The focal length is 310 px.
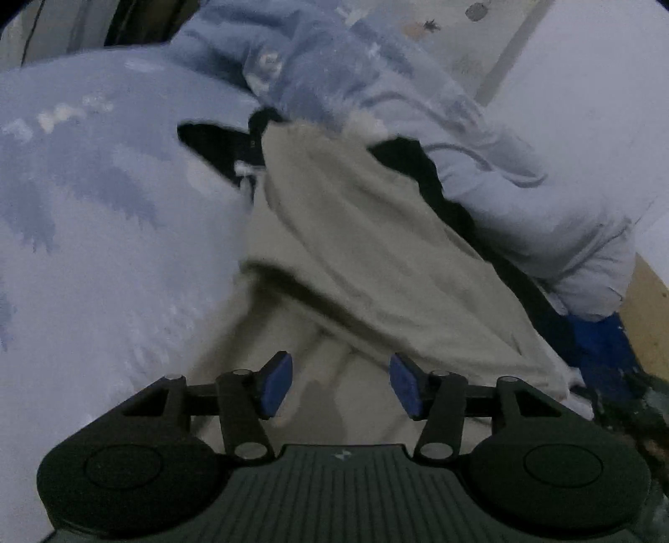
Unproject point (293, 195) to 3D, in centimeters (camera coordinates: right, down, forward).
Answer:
(-4.0, -7.3, 24.3)

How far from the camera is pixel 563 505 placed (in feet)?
0.114

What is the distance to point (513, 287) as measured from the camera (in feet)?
1.726

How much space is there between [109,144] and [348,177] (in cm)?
24.4

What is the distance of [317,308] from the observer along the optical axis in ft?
0.725

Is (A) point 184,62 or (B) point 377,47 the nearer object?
(A) point 184,62

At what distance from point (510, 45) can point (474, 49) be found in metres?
0.143

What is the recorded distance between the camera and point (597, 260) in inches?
25.54

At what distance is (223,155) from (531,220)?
55.4cm

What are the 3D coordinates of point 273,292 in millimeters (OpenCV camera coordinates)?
(-48, 4, 212)

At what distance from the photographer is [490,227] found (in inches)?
20.72

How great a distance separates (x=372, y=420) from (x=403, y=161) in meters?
0.363

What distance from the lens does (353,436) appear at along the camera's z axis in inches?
6.66

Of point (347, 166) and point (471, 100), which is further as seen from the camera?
point (471, 100)

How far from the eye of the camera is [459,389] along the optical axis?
89mm

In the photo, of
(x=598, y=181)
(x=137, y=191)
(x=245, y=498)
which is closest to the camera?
(x=245, y=498)

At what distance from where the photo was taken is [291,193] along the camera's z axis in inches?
9.54

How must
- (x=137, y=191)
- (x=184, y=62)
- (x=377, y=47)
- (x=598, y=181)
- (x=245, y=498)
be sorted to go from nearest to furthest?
(x=245, y=498) → (x=137, y=191) → (x=184, y=62) → (x=377, y=47) → (x=598, y=181)

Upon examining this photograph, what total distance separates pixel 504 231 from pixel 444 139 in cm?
20.5

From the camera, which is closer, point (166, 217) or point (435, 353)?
point (166, 217)

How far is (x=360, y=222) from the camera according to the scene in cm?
28.7

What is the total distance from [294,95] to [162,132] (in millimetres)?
262

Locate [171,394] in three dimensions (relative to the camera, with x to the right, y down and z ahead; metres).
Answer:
(-0.052, 0.033, 0.080)
